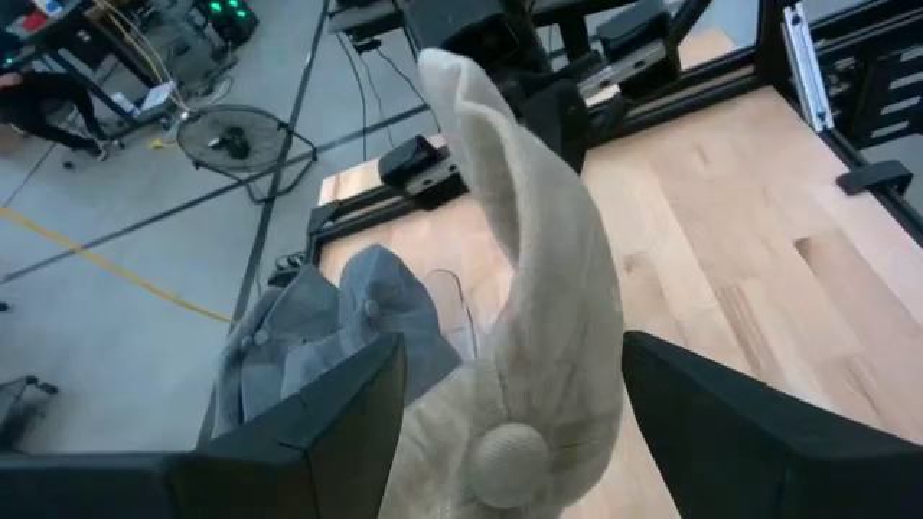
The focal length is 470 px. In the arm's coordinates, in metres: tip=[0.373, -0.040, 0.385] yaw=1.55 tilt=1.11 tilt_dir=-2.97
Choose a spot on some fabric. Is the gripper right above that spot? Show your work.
Fabric: at (312, 323)
Going straight down, the gripper lands: below the image
Gap right in the image ~ -0.271 m
Gap up in the image ~ 0.216 m
Image right, in the arm's axes = (cos(yaw), sin(yaw)) = (cos(1.55), sin(1.55)) = (0.021, 1.000)
Image up, in the arm's axes = (-sin(yaw), cos(yaw)) = (-1.000, 0.021)
Move = gap right * image right + gap up * image up = -0.271 * (0.021, 1.000) + 0.216 * (-1.000, 0.021) = (-0.222, -0.266) m
Target = tip + move = (0.373, -0.040) + (-0.222, -0.266) = (0.151, -0.306) m
Length of the move = sqrt((-0.222)**2 + (-0.266)**2) = 0.346 m
Lined up (within 0.02 m)? 0.346 >= 0.02, so no
